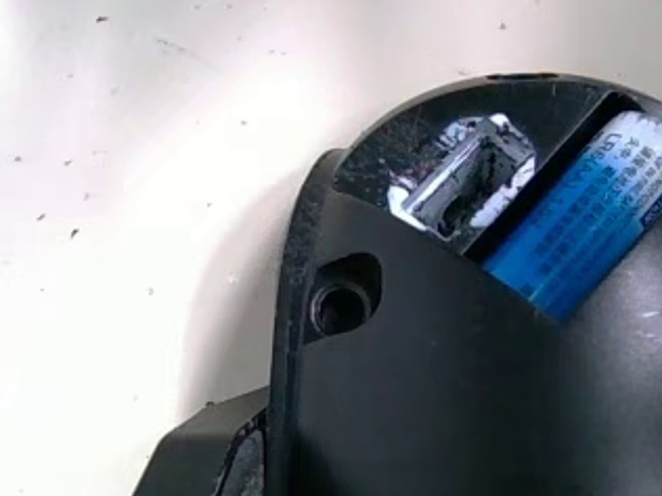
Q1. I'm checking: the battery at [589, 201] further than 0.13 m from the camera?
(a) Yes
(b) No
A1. b

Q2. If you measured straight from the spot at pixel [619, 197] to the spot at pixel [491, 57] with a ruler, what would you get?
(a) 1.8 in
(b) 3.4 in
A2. a

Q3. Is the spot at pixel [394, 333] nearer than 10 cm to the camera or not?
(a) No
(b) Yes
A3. b

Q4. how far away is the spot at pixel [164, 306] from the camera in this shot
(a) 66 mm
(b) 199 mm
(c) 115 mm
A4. c

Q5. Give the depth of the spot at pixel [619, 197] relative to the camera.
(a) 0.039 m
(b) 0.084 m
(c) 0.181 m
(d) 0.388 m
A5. b

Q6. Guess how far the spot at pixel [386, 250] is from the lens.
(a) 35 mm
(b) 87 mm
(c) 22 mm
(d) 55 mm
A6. b

